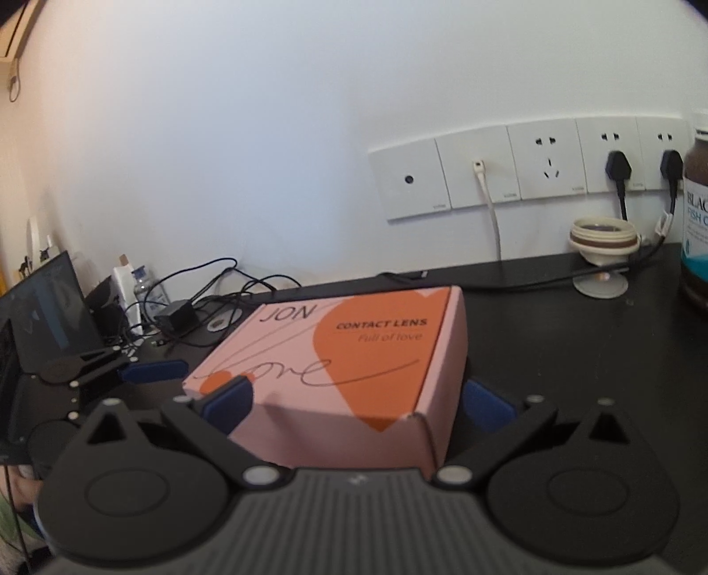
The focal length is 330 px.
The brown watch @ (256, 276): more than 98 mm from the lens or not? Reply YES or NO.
I don't see any brown watch in this image.
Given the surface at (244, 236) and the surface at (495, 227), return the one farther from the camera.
The surface at (244, 236).
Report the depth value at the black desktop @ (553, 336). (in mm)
Around 223 mm.
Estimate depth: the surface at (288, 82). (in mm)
Around 366 mm.
